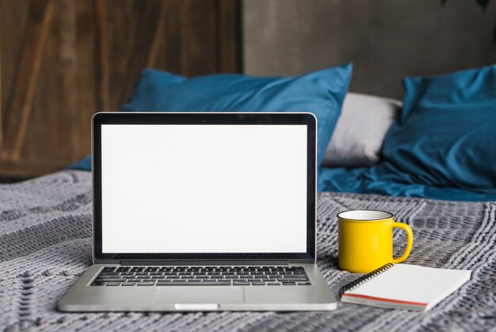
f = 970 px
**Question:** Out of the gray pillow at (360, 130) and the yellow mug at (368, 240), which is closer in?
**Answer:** yellow mug

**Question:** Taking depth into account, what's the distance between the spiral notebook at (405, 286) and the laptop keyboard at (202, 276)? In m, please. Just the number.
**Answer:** 0.27

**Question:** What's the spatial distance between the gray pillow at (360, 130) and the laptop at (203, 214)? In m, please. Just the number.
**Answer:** 1.02

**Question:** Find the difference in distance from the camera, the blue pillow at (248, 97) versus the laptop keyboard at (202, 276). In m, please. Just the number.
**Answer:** 0.96

